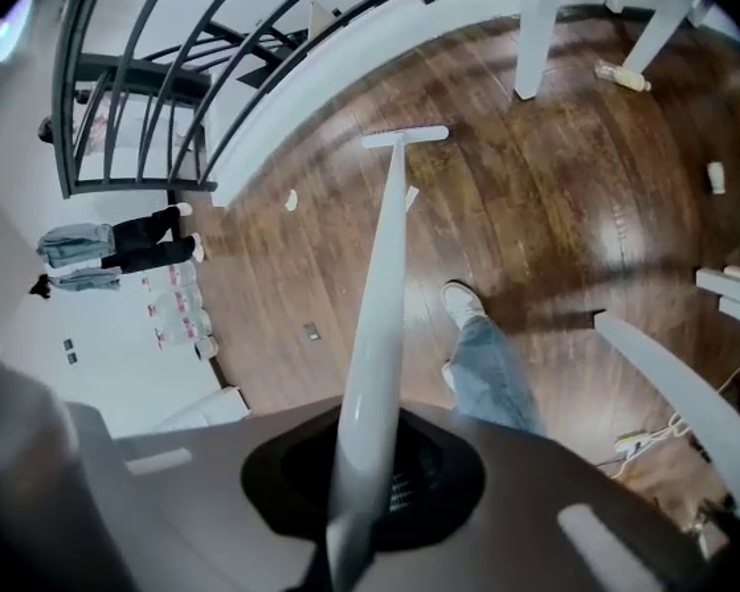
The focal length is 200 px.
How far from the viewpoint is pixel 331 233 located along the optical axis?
78.7cm

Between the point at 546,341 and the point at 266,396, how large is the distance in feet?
5.966

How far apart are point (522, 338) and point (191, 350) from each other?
8.477 feet

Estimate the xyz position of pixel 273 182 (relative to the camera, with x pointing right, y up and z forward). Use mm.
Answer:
(-491, 576, 875)

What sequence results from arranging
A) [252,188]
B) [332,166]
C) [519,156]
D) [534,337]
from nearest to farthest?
[519,156], [534,337], [332,166], [252,188]

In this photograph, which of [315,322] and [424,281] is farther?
[315,322]

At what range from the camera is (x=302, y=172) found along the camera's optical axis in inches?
30.86

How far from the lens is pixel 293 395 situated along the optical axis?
122.3 cm

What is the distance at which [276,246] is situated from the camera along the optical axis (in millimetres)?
957

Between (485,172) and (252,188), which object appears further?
(252,188)

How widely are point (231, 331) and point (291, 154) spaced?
4.609 ft

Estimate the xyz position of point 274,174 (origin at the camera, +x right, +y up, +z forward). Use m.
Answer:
(-0.482, 0.614, 0.860)

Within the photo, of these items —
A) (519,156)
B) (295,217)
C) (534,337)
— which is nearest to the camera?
(519,156)

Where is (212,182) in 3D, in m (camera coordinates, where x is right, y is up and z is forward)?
(-0.969, 0.697, 0.937)

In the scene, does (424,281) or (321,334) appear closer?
(424,281)

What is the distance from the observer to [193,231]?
1478mm

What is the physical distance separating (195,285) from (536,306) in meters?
2.516

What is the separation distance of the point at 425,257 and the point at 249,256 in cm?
101.9

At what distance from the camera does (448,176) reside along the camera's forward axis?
545mm

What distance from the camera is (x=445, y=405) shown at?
735 millimetres

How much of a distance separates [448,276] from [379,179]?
41.3 centimetres

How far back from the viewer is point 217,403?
1495mm

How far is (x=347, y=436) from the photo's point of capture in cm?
7.7
